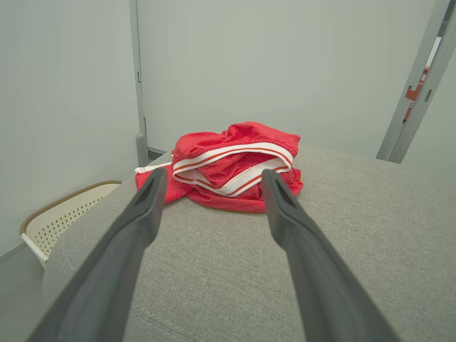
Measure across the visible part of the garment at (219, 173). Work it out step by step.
True span ≈ 11.0 cm
Edge pixels: (218, 208), (221, 132)
Span in the image = sqrt((221 - 218)^2 + (208 - 132)^2) = 76 px
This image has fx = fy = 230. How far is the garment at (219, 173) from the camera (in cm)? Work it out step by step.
Depth = focal length * true span / span in the image = 230 * 11.0 / 76 = 33.3 cm
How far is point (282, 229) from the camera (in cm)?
8.1
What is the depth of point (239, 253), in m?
0.266
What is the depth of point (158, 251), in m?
0.268
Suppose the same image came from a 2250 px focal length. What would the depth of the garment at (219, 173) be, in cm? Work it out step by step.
Depth = focal length * true span / span in the image = 2250 * 11.0 / 76 = 325.7 cm
